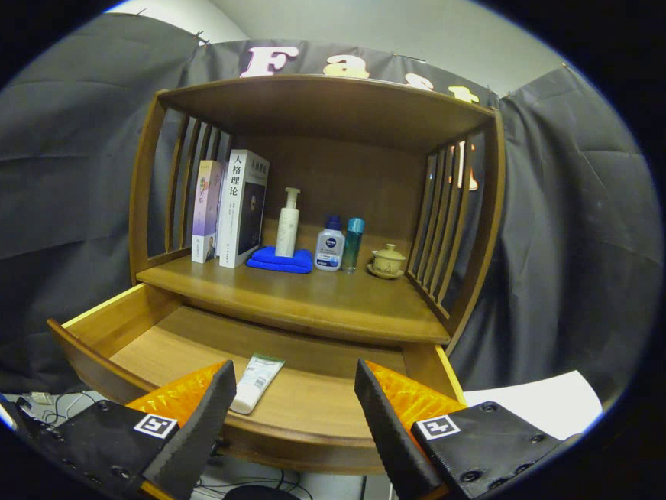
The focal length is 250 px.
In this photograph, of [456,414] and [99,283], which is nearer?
[456,414]

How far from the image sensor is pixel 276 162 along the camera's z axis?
623 mm

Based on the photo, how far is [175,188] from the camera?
16.08 inches

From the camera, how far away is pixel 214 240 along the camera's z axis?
50.1cm

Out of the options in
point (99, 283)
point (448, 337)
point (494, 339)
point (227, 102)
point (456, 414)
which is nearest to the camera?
point (456, 414)

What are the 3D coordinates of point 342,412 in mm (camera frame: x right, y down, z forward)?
(21, 244, 266)

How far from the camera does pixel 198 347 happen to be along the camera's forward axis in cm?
34.2

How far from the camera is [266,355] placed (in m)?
0.366

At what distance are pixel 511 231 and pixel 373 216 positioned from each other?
69.1 centimetres

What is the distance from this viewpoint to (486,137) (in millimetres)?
288

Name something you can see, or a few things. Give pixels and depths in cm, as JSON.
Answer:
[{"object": "white bottle", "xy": [330, 245], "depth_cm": 54.4}, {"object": "blue cloth", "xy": [280, 261], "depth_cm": 50.2}, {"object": "pump bottle", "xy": [289, 222], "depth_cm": 54.8}, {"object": "lidded cup", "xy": [388, 261], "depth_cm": 55.3}]

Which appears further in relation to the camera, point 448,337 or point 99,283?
point 99,283

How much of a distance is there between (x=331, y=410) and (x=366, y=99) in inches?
20.44

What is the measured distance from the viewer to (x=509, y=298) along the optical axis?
0.815 meters

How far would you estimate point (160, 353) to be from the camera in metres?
0.292

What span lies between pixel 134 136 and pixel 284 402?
112.9 cm

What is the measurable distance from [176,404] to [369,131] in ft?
1.927

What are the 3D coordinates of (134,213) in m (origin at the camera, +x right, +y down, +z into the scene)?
(-0.327, -0.078, 0.318)
